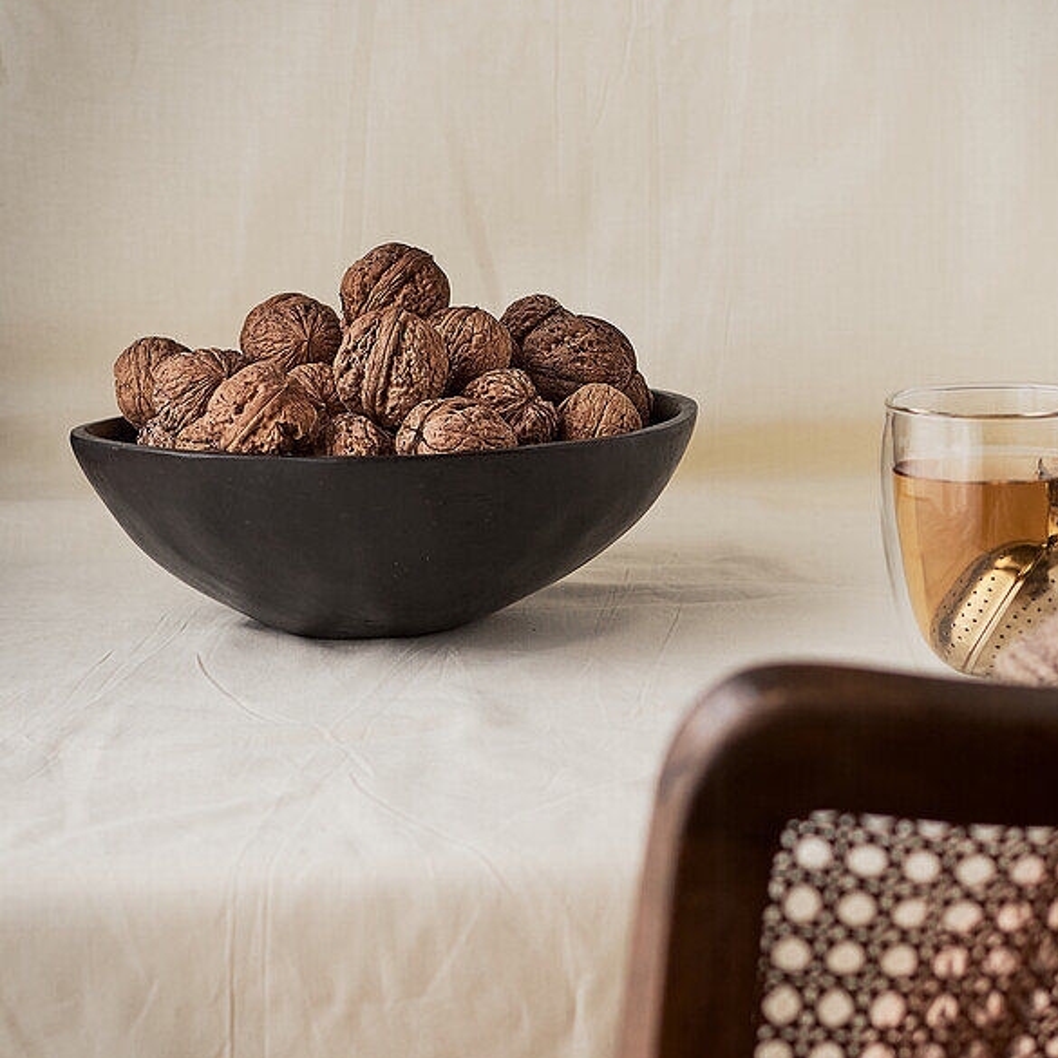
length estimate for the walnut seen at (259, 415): 0.05 metres
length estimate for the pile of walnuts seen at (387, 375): 0.20 metres
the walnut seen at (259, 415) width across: 0.03 metres
